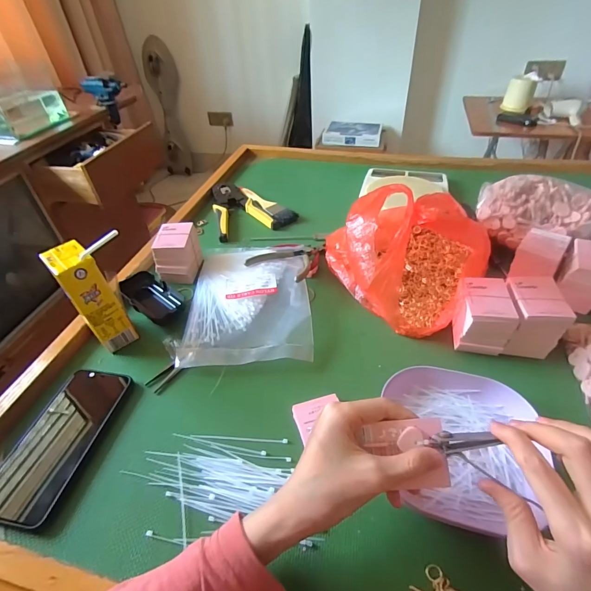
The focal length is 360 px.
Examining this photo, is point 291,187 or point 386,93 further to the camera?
point 386,93

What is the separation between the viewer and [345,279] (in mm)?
505

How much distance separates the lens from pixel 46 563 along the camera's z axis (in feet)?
0.896

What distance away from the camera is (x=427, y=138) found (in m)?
1.969

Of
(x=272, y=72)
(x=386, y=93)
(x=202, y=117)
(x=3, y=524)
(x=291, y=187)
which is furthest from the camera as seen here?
(x=202, y=117)

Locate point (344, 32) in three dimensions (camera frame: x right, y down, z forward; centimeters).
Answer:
(22.0, -117.3, 159.2)

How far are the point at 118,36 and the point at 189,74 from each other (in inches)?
14.67

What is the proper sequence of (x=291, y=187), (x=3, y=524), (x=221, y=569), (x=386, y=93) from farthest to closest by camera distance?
(x=386, y=93) > (x=291, y=187) > (x=3, y=524) > (x=221, y=569)

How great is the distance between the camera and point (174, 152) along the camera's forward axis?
7.297 feet

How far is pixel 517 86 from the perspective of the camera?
1509mm

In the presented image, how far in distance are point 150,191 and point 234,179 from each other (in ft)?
5.500

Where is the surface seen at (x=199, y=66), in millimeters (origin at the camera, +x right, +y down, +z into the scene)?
(-540, -1290, 2012)

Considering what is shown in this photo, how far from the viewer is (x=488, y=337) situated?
39.9 centimetres

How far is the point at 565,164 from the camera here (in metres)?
0.716

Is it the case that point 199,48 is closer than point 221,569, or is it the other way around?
point 221,569

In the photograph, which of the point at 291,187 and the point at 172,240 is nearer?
the point at 172,240

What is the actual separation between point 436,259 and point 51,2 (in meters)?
1.959

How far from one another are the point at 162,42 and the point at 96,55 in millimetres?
361

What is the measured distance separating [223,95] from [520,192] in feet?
6.590

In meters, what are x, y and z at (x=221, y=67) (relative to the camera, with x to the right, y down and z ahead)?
(-0.414, -1.277, 1.997)

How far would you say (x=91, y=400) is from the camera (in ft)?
1.336

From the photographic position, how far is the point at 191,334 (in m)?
0.452

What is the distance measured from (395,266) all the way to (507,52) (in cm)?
187.5
